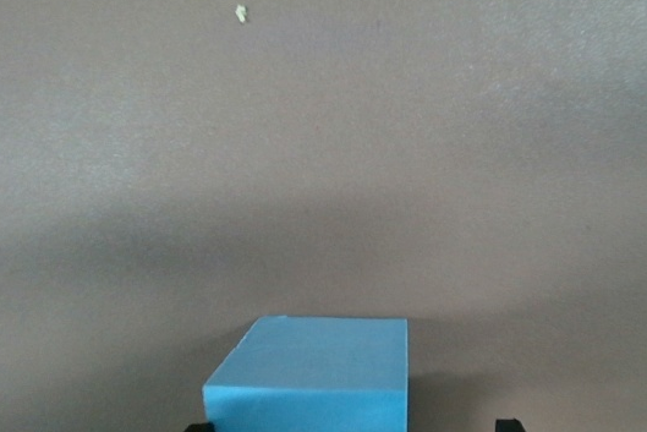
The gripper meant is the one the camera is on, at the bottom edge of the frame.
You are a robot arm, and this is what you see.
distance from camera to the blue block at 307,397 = 0.138 m
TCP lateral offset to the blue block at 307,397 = left: 0.013 m
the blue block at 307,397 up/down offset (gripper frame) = up: 0.022 m
